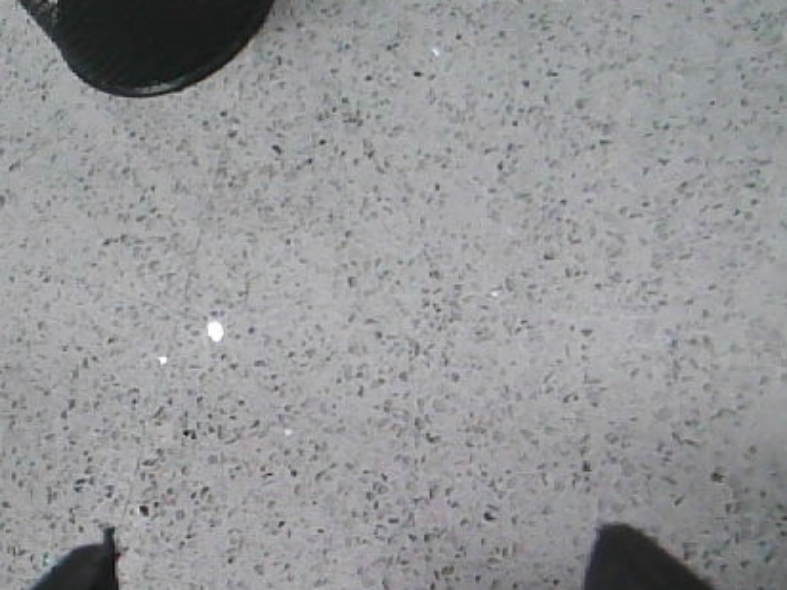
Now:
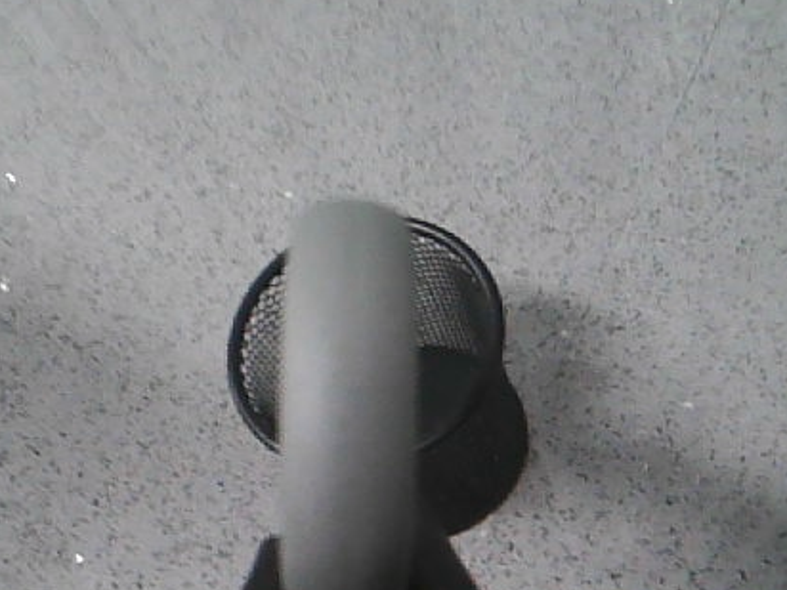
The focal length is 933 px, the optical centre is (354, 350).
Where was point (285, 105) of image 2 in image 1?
out of view
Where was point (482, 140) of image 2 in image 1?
out of view
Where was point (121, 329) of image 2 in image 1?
out of view
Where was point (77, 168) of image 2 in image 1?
out of view
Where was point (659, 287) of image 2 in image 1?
out of view
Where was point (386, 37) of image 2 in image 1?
out of view
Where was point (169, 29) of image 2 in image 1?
out of view
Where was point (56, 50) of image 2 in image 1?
out of view
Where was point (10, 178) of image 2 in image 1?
out of view
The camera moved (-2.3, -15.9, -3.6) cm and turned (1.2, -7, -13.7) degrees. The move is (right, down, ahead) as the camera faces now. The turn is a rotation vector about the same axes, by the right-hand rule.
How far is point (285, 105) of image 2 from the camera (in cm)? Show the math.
In image 1: out of view, so can't triangulate
Depth ≈ 47.2 cm
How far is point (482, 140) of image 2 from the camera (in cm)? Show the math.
In image 1: out of view, so can't triangulate
Depth ≈ 43.1 cm
